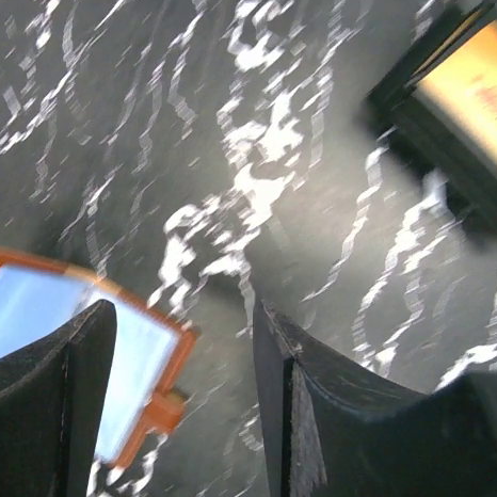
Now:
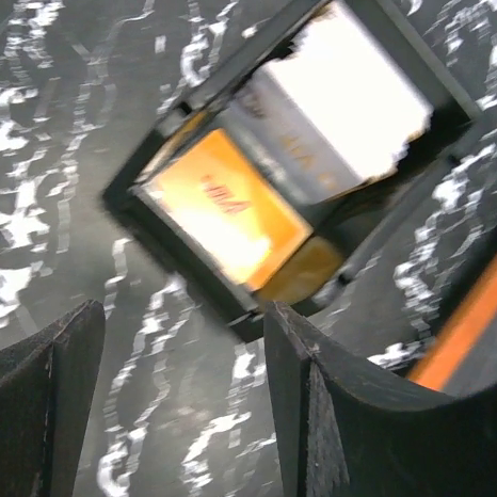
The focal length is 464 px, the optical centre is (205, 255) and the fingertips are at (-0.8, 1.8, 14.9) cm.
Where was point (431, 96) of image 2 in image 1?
out of view
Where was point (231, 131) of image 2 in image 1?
out of view
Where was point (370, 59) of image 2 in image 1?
out of view
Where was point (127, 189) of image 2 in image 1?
[404, 85]
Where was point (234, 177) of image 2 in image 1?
out of view
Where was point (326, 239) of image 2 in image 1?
out of view
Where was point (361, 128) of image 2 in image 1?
out of view
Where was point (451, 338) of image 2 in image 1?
out of view
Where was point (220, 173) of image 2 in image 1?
[491, 73]
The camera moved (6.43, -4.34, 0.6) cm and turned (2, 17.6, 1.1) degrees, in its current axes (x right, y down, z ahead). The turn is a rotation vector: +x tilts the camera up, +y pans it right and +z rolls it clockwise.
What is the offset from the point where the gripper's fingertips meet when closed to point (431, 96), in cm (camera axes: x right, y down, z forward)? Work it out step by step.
Match in image 1: out of view, so can't triangulate
Estimated depth ≈ 25.9 cm
Right of the camera ≈ 12.7 cm
Down from the camera ≈ -9.0 cm
Offset = (right, down, depth) − fingertips = (12.7, -9.0, 25.9) − (-0.8, 1.8, 14.9) = (13.5, -10.8, 11.0) cm
Between the fingers? no
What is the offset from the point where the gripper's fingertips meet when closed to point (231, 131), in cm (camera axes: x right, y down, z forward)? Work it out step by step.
Match in image 1: out of view, so can't triangulate
Estimated depth ≈ 29.2 cm
Right of the camera = (x − centre x) × depth ÷ focal length = (231 − 205) × 29.2 ÷ 464 = 1.6 cm
Down from the camera = (y − centre y) × depth ÷ focal length = (131 − 255) × 29.2 ÷ 464 = -7.8 cm
Offset = (right, down, depth) − fingertips = (1.6, -7.8, 29.2) − (-0.8, 1.8, 14.9) = (2.4, -9.6, 14.3) cm
Between the fingers? no
